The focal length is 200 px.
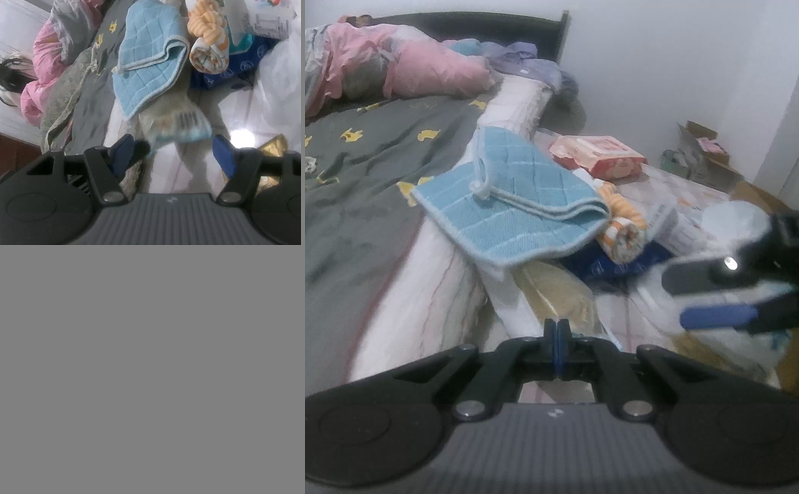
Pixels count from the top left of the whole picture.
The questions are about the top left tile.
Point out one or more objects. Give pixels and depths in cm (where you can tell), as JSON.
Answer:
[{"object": "dark blue bag", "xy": [236, 68], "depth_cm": 20.2}, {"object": "clear plastic packet", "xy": [180, 121]}, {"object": "folded light-blue towel", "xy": [151, 48], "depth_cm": 26.3}, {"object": "strawberry-printed pack", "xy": [265, 8], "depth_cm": 12.7}, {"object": "rolled orange-striped cloth", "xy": [209, 40], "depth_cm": 18.1}]

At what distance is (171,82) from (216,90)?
0.073 meters

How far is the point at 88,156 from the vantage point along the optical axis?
0.294ft

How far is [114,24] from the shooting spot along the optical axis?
0.642 metres

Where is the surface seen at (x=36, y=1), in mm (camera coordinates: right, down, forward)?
(-2019, -1907, 2511)

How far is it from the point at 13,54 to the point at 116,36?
1.124 m

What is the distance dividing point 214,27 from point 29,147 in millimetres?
2758

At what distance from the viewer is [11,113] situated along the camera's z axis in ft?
7.014

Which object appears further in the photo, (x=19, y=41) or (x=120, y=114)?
(x=19, y=41)

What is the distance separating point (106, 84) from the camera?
45.7 centimetres

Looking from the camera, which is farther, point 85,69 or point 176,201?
point 85,69

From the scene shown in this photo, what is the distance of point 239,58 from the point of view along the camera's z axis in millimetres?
193

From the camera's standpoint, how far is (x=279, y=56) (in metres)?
0.123

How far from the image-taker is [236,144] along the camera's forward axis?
22.2cm

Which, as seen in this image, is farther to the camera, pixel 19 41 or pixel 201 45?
pixel 19 41

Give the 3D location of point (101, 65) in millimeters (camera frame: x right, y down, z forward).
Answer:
(-140, -154, 530)

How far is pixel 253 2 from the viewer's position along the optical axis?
0.134m

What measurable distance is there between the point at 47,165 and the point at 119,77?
0.236m
